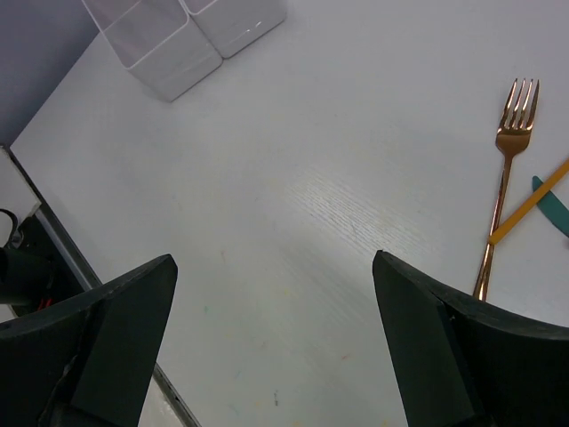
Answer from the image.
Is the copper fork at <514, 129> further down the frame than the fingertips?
No.

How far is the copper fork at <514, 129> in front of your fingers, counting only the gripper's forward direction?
15.4 cm forward.

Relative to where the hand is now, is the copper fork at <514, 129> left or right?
Looks like right.

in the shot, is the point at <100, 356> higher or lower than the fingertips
In the shot, the point at <100, 356> appears lower than the fingertips.

